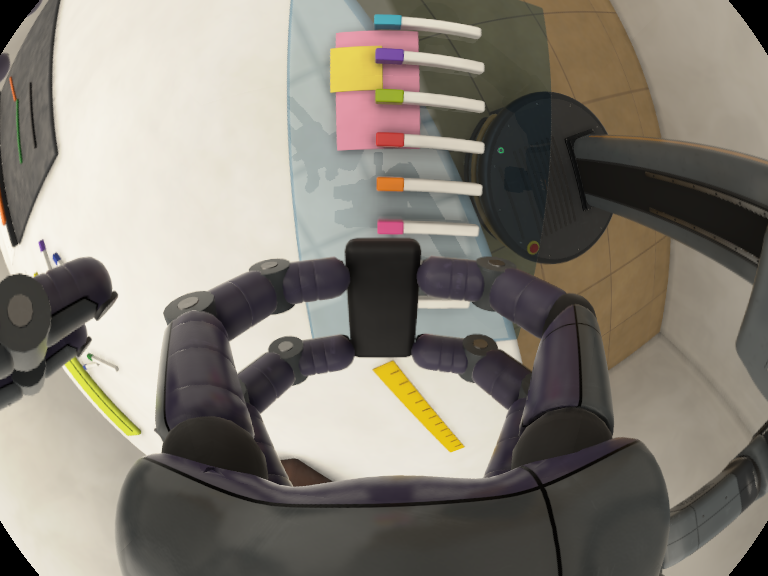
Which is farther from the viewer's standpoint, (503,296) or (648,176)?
(648,176)

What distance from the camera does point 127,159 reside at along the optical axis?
215 mm

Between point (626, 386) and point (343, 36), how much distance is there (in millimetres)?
2288

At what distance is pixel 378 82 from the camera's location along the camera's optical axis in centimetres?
20.3

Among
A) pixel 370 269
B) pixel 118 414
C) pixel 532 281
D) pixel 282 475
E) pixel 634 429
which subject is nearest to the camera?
pixel 282 475

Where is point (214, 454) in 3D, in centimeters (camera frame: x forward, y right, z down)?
(3.3, -2.9, 2.8)

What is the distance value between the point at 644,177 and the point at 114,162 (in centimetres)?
101.7

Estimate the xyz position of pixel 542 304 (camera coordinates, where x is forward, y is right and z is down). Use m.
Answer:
(0.086, 0.057, 0.006)

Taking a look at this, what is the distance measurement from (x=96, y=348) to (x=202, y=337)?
2.329 ft

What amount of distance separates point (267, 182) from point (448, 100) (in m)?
0.198

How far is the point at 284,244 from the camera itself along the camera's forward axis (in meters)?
0.282

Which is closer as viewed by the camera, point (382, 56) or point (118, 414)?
point (382, 56)

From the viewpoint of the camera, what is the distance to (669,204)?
343mm

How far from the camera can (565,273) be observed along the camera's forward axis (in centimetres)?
111.9

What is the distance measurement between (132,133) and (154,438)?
0.829 metres

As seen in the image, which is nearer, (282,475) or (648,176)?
(282,475)

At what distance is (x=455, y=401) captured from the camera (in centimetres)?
40.3

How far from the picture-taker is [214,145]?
22.7cm

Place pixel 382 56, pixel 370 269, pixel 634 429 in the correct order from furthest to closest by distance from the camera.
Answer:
pixel 634 429 → pixel 382 56 → pixel 370 269

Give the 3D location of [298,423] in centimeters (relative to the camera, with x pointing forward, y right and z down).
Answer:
(42.6, -15.3, 24.2)

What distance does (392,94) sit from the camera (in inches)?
7.87

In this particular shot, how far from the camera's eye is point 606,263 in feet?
3.594

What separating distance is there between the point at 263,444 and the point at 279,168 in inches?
9.91
